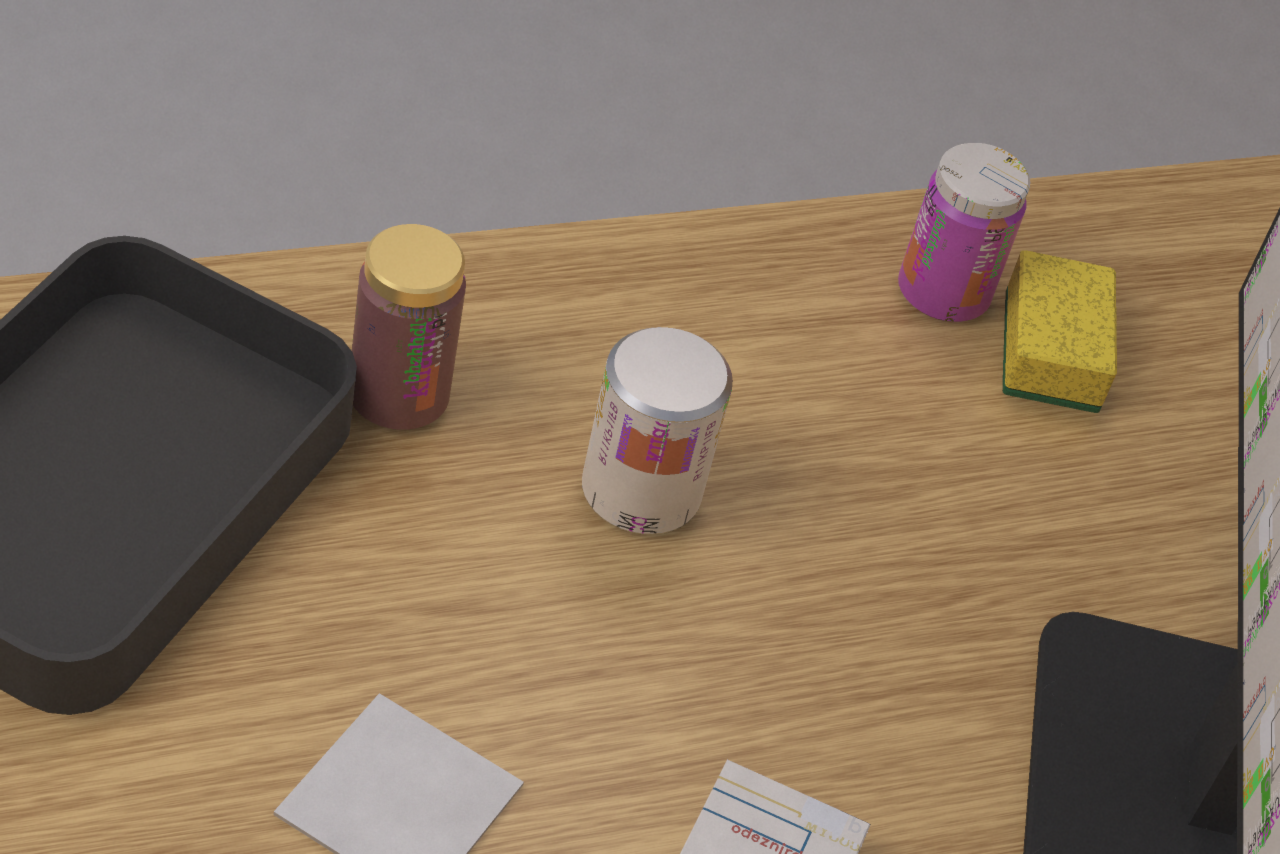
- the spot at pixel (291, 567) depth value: 1.40 m.
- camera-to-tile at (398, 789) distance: 1.31 m.
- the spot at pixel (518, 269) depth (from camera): 1.59 m.
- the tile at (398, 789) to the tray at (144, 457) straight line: 0.27 m.
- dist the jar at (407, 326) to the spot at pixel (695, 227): 0.30 m.
